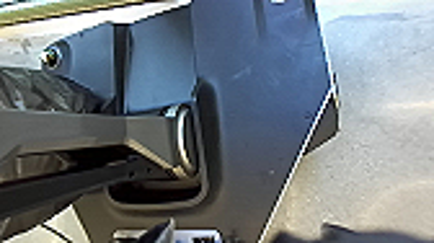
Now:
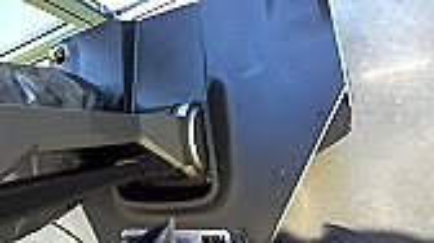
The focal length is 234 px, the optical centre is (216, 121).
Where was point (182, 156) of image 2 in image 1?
[171, 158]
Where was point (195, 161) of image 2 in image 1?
[184, 163]
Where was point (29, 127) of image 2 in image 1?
[12, 131]
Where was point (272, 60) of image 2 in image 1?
[261, 63]
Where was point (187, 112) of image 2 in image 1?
[176, 114]
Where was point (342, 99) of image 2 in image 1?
[329, 99]
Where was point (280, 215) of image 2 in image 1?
[269, 215]
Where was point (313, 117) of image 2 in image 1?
[301, 118]
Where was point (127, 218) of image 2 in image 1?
[119, 220]
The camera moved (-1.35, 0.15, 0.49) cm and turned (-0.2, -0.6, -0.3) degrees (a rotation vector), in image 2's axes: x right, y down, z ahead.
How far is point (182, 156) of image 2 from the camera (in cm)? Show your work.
In image 1: (171, 158)
Lens distortion: small
Without the rotation = (171, 158) rotated by (0.2, 0.6, 0.3) degrees = (173, 157)
Parallax in x = 173 − 182 = -9 px, too small to triangulate
Estimated depth ≈ 31.8 cm
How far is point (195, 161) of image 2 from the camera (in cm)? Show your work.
In image 1: (184, 163)
Lens distortion: small
Without the rotation = (184, 163) rotated by (0.2, 0.6, 0.3) degrees = (186, 162)
Parallax in x = 186 − 195 = -9 px, too small to triangulate
Estimated depth ≈ 33.8 cm
